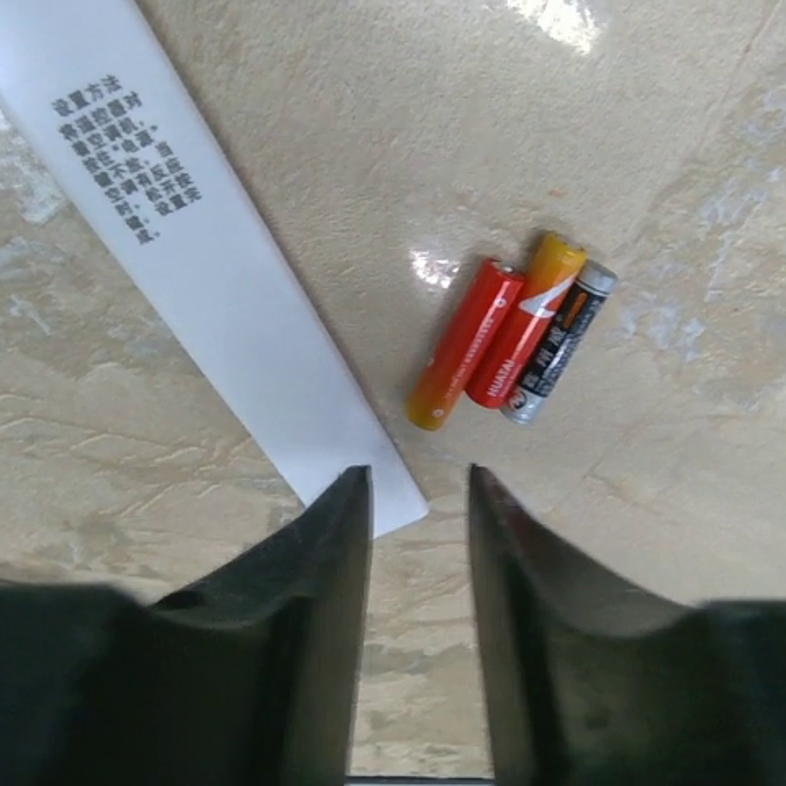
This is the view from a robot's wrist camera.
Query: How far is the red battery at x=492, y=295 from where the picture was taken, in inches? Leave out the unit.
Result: 5.5
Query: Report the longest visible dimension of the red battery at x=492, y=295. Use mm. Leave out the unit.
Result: 43
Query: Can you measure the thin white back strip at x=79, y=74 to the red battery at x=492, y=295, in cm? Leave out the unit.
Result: 8.7
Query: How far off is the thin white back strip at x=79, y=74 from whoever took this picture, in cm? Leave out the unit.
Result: 10.9
